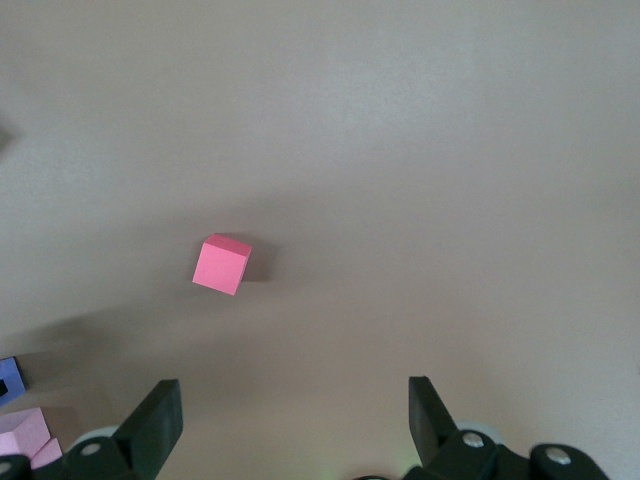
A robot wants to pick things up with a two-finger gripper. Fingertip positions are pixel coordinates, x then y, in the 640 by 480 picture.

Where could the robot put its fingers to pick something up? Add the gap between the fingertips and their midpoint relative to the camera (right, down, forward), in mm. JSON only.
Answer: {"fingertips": [[196, 253], [251, 271]], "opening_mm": 80, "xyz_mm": [-138, 30, 544]}

